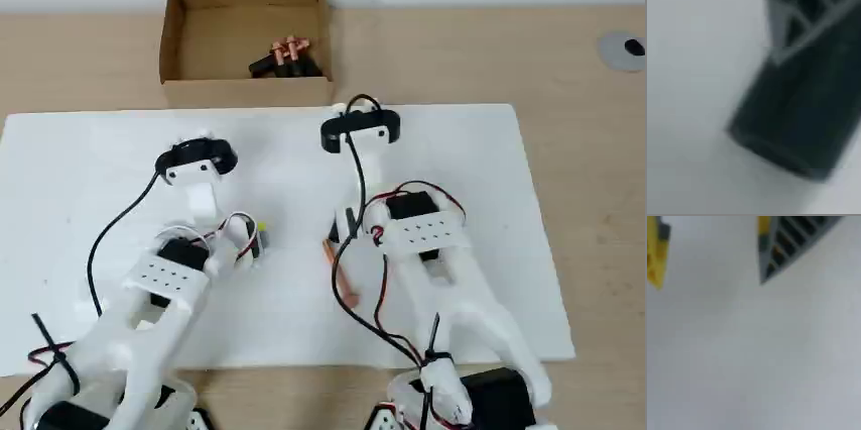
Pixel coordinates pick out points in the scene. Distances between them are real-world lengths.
- How far do you reckon point (745, 174) is from point (751, 69)?
- 36 millimeters
- What's the camera's distance to point (751, 69)?
- 149 millimeters
- Camera distance of point (794, 190)?
- 151 millimeters
- Is point (769, 195) nearer than 110 millimeters to the camera or not?
- no
- Give me the depth of point (745, 174).
- 150 millimeters
- How far back from the lens is point (765, 195)?
- 151 millimeters
